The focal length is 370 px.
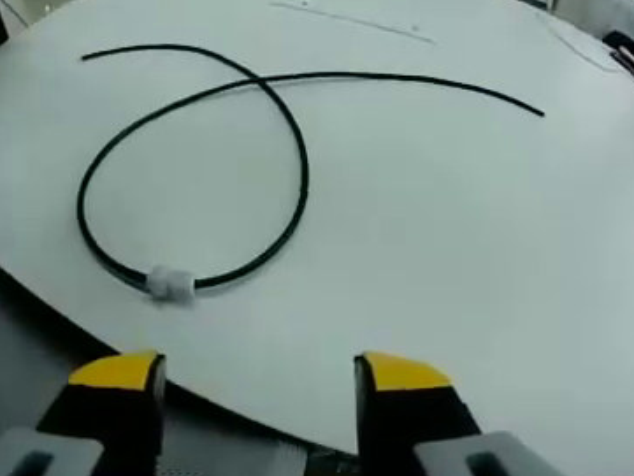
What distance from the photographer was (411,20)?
22.02 inches

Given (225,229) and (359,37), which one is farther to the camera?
(359,37)

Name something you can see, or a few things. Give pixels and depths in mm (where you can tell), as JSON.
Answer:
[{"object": "smooth white table", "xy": [494, 264], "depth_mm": 288}, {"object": "small pale cable gland", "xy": [169, 283]}, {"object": "thin black cable", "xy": [304, 171]}]

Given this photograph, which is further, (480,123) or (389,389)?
(480,123)

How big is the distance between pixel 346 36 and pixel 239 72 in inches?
7.50

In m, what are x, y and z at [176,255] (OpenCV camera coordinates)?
(-0.103, 0.014, 0.259)

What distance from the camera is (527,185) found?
349 mm

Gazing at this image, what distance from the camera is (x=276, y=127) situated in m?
0.350

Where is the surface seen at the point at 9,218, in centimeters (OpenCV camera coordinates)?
(-27.4, -0.9, 24.9)

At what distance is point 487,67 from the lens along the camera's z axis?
491 mm

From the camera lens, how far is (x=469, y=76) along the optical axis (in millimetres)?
465

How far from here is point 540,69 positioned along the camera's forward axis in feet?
1.743

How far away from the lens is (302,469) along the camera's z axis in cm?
16.8

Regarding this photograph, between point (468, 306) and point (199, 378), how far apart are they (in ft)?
0.647

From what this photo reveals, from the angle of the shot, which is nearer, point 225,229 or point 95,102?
point 225,229

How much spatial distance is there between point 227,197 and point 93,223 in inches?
4.53

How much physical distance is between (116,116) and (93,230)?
0.151 meters

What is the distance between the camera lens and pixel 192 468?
0.496 feet
